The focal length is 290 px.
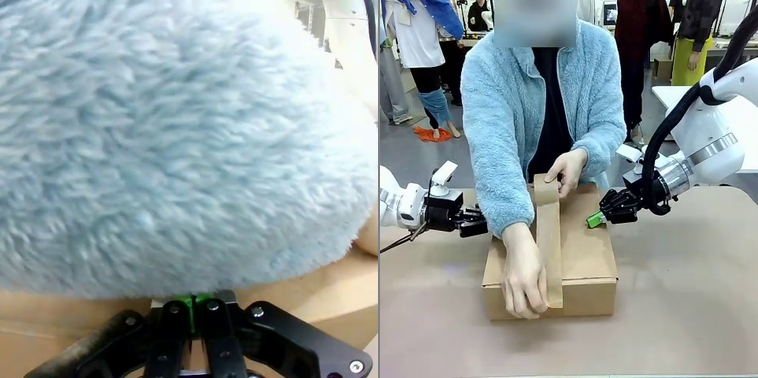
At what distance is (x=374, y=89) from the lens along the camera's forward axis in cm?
51.5

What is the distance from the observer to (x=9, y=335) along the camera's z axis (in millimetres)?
113

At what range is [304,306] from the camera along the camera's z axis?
0.151 meters

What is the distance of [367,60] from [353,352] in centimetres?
66.0

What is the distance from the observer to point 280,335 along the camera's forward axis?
0.284ft

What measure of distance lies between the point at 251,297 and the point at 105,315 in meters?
0.080

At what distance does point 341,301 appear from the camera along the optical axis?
6.12 inches

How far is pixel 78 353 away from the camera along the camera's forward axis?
7.6 centimetres

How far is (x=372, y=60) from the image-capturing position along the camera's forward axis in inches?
20.01

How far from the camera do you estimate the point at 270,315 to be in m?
0.098

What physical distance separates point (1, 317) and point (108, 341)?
83 mm

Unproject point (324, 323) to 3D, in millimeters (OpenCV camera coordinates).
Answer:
(82, 80, 145)

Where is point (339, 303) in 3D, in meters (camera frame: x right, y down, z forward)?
(0.096, 0.072, 0.154)

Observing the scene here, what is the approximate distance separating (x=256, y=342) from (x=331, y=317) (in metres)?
0.082

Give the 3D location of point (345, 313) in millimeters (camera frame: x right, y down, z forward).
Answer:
(98, 76, 146)

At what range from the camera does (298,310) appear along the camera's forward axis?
147mm

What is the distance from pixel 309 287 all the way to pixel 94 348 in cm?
14.0
